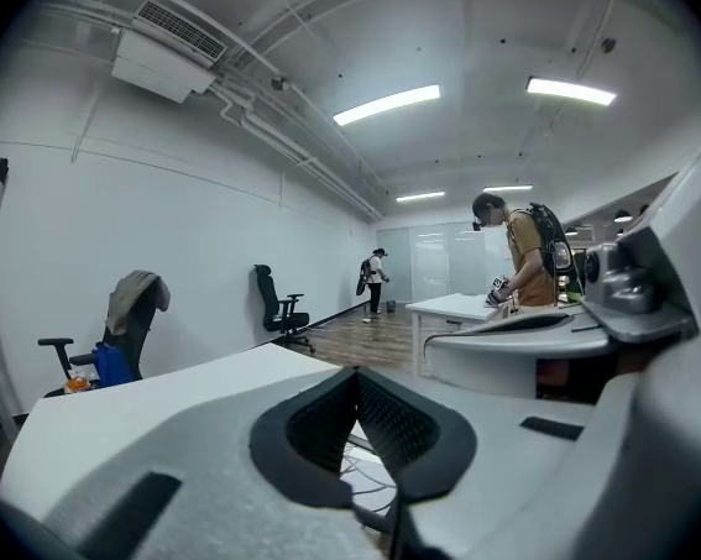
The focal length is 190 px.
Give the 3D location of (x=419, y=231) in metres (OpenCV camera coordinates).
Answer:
(2.018, -1.406, 5.142)

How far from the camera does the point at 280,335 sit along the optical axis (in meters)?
2.646

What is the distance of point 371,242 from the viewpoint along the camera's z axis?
575.2 centimetres

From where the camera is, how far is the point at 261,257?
2.409m

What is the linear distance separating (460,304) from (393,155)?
12.596ft

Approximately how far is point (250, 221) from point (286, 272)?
92.7 cm

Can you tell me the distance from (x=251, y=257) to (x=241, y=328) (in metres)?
0.907

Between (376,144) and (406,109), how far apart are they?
103.6 centimetres

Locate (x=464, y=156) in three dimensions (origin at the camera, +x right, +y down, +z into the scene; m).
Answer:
(2.664, -2.901, 3.464)

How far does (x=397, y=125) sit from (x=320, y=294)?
3478 mm

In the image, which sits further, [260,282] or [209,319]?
[260,282]

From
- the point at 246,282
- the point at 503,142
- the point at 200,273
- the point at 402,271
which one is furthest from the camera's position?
the point at 402,271

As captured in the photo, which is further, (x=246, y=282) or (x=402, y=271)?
(x=402, y=271)

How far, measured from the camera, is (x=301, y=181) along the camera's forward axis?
3.076 meters

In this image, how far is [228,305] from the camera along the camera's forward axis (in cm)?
197.1

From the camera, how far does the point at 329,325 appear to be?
3482 millimetres

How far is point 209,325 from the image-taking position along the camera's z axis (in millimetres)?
1754

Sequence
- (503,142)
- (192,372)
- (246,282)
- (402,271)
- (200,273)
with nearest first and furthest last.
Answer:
(192,372) < (200,273) < (246,282) < (503,142) < (402,271)

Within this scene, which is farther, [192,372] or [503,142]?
[503,142]

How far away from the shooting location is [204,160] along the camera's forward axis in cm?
158.8

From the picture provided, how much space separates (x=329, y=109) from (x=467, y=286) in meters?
5.064

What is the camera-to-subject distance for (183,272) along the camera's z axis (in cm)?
152.0

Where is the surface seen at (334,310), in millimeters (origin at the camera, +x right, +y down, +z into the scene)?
(-345, 664, 3959)
